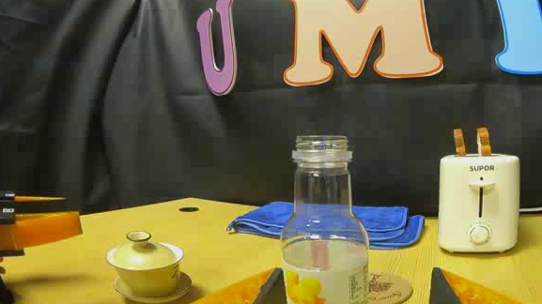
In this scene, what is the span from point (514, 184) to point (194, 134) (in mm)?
816

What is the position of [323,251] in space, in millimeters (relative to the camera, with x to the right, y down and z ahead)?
(28, 68, 169)

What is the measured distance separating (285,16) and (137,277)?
2.376 feet

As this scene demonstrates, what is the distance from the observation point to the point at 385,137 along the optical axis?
0.606m

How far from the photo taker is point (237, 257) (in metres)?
0.430

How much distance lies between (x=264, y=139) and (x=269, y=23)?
1.146 feet

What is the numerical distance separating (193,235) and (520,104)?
725mm

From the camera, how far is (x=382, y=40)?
1.933 ft

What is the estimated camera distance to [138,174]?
106.9cm

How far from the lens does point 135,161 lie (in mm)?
1071

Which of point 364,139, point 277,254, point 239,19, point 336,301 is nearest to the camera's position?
point 336,301

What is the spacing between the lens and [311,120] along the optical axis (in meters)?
0.696

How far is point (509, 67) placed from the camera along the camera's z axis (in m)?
0.445

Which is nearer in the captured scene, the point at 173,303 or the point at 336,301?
the point at 336,301

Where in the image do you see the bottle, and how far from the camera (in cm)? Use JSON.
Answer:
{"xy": [323, 260], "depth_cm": 16.8}

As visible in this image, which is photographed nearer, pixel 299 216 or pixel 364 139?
pixel 299 216

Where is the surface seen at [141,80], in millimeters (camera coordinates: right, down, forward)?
(-509, -289, 1030)

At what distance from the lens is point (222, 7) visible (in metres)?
0.807
